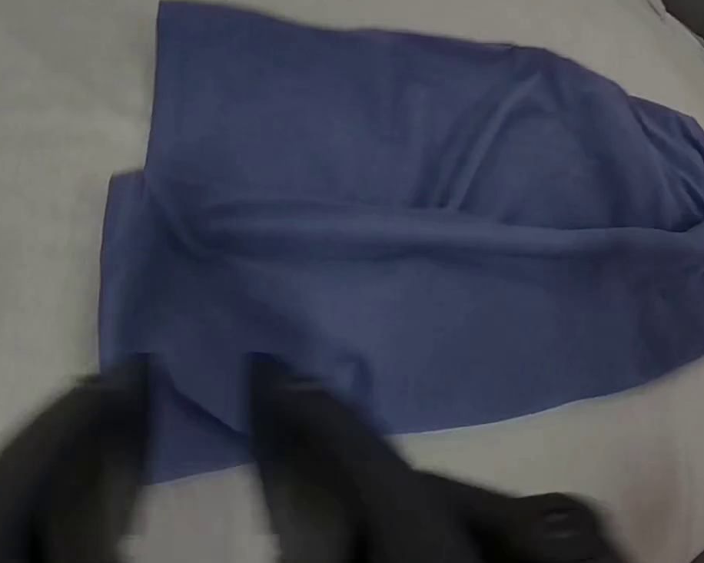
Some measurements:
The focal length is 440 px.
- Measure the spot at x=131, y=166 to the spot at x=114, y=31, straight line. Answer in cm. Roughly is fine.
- Close to 14 cm.
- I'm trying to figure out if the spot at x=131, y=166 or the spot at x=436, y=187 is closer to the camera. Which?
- The spot at x=131, y=166, I think.
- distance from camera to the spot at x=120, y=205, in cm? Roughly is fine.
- About 20 cm from the camera.
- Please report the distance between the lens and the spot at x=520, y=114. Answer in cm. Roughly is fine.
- 35 cm from the camera.
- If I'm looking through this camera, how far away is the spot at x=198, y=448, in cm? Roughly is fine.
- Roughly 17 cm from the viewpoint.
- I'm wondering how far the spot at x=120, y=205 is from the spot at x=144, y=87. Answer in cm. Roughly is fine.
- It comes to 10 cm.
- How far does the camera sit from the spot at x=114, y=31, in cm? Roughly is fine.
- I'd say 25 cm.
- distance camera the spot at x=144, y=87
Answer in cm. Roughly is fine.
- Somewhere near 24 cm.
